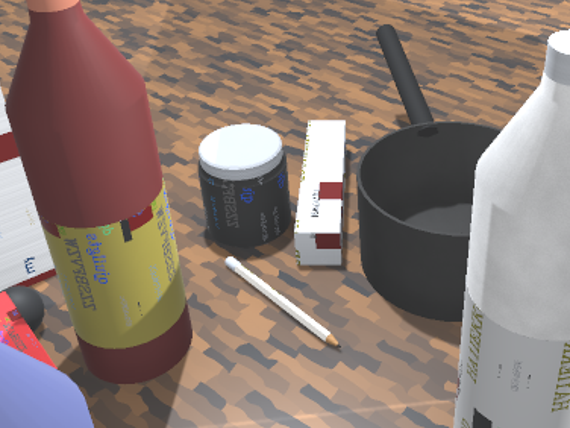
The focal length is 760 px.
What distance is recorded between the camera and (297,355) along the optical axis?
24.39 inches

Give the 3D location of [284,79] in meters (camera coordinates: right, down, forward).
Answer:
(-0.001, -0.177, 0.994)

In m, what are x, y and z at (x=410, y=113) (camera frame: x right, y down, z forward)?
(0.122, -0.098, 0.726)

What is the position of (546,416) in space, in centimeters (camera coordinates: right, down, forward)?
(15.4, 11.9, 44.6)

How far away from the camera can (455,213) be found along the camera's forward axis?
0.74 metres

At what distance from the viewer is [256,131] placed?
716 mm

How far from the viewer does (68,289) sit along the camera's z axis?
1.850 ft

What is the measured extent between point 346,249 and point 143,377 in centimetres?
21.8

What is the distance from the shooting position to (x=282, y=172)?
69.8cm

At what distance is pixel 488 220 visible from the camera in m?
0.39

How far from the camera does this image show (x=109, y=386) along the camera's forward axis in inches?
24.09

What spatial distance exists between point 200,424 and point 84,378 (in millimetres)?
108

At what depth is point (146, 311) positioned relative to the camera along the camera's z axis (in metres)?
0.57

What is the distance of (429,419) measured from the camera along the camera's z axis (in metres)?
0.56
